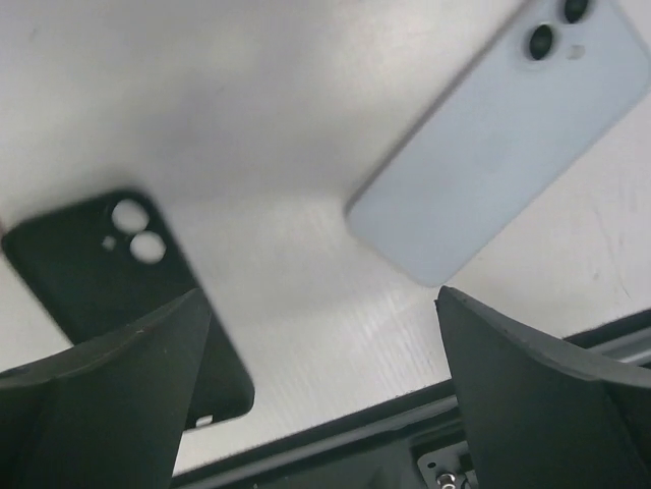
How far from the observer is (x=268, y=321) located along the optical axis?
0.749ft

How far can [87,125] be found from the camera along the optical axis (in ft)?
0.57

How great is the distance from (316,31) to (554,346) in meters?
0.15

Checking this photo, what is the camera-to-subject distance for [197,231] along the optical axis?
0.658ft

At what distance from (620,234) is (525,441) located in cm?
19.1

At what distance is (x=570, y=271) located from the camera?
0.754ft

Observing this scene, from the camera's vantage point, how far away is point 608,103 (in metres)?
0.18

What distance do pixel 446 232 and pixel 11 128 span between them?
20.7 centimetres

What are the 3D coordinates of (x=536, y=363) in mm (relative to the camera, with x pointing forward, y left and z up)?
(80, -43, -23)

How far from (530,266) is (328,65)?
0.16 metres

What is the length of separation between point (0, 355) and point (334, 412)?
201 mm

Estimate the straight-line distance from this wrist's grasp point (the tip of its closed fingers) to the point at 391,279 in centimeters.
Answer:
8.2

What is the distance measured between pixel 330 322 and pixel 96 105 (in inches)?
6.25

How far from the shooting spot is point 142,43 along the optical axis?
0.16 metres

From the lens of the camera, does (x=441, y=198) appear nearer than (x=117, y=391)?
No

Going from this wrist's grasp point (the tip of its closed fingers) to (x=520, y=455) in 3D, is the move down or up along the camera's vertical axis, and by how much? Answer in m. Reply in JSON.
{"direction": "down", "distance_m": 0.028}

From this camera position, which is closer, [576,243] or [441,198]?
[441,198]

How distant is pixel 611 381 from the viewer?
6.4cm

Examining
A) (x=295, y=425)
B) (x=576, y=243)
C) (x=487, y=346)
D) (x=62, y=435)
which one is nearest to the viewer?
(x=62, y=435)

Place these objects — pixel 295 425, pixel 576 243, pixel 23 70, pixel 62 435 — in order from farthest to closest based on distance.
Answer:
pixel 295 425 > pixel 576 243 > pixel 23 70 > pixel 62 435

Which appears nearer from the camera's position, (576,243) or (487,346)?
(487,346)

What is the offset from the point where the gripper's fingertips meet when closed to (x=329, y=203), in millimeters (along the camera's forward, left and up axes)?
(50, -3, 41)

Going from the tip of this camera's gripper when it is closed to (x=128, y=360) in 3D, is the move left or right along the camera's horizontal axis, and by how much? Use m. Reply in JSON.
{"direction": "left", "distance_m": 0.043}

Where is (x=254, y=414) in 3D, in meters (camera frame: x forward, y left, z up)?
(0.260, 0.047, -0.108)

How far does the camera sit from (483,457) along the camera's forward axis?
4.24 inches

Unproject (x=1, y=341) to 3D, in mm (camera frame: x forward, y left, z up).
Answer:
(219, 182, -51)

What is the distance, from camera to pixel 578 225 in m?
0.22
